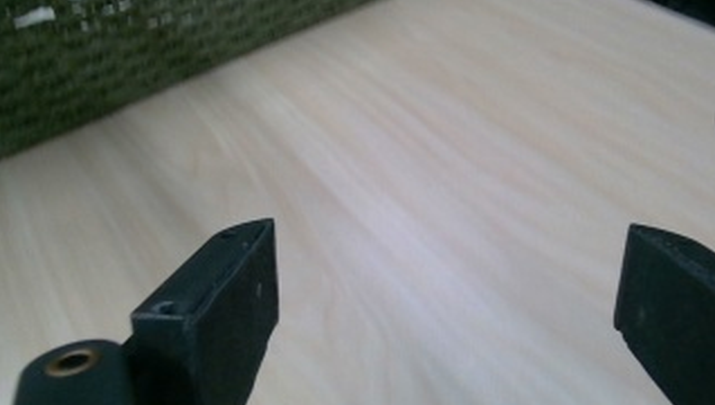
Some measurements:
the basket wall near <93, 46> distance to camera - 12.4 inches
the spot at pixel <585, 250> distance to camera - 9.4 inches
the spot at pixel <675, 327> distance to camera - 3.0 inches
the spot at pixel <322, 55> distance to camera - 14.5 inches
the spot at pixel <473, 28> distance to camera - 14.7 inches
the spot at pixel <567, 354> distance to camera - 8.2 inches
